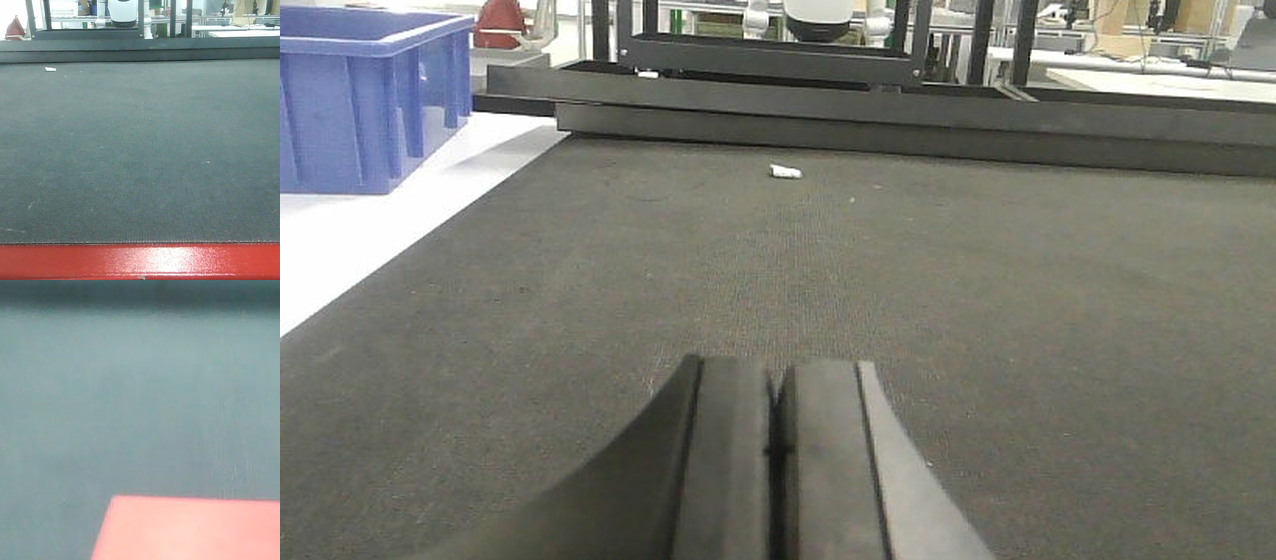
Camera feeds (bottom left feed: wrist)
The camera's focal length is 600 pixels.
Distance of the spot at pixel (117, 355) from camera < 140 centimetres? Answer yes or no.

yes

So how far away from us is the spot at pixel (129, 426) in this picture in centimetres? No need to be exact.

62 centimetres

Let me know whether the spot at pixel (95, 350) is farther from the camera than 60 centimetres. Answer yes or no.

yes

